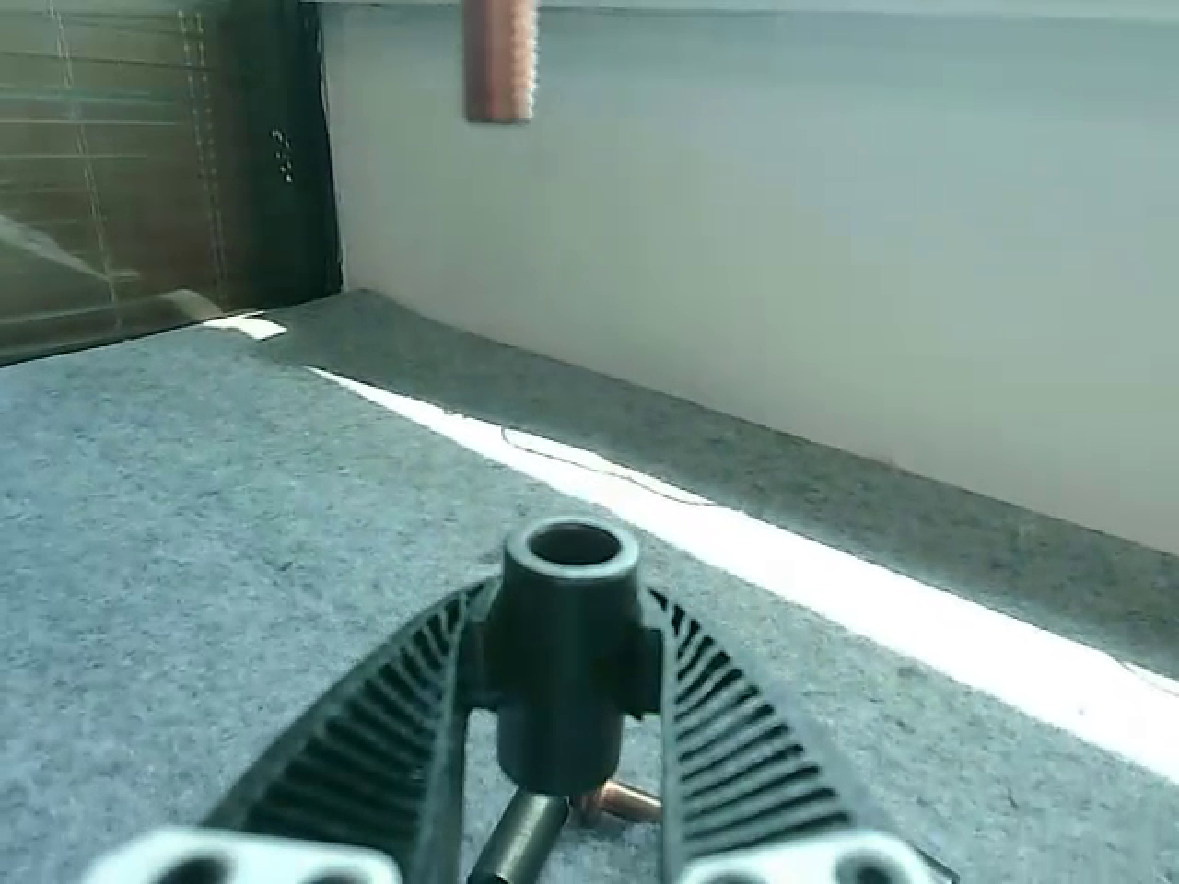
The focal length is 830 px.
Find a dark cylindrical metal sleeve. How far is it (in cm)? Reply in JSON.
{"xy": [518, 848], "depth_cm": 24.1}
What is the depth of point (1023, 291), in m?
0.430
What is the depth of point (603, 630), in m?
0.112
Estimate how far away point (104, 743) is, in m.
0.288
